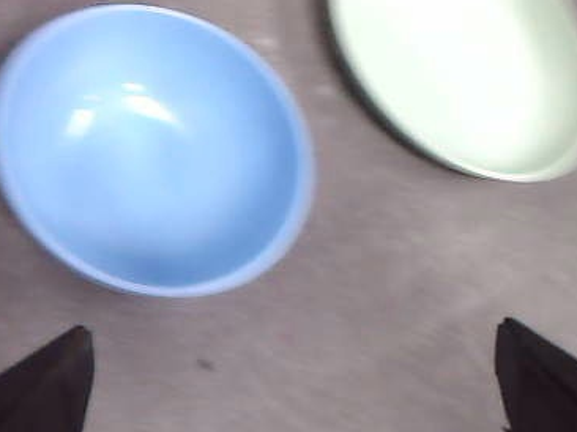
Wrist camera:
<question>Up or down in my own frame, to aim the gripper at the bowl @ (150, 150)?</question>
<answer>Down.</answer>
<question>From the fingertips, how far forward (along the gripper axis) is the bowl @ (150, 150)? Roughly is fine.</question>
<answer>Around 0.23 m.</answer>
